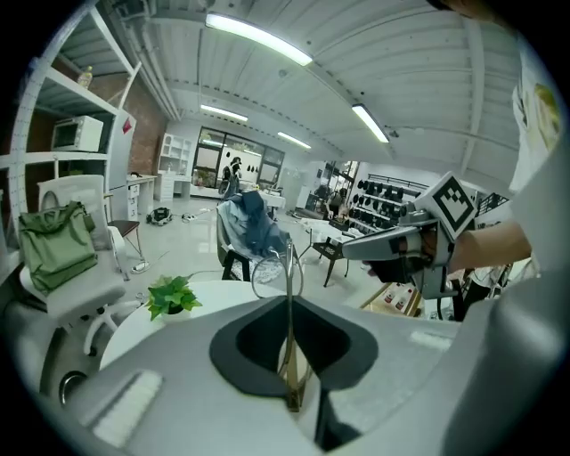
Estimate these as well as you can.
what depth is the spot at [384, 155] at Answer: 298.5 centimetres
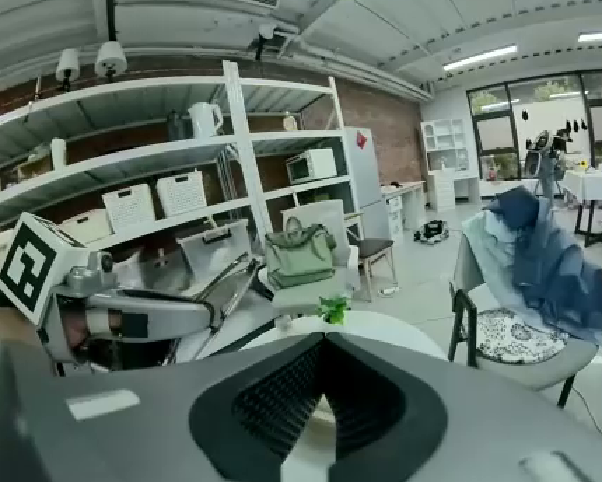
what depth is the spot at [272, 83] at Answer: 139.4 centimetres
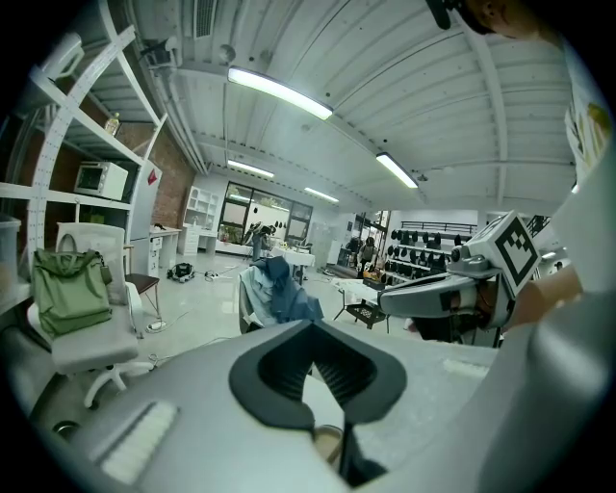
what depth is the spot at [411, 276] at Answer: 283.2 centimetres
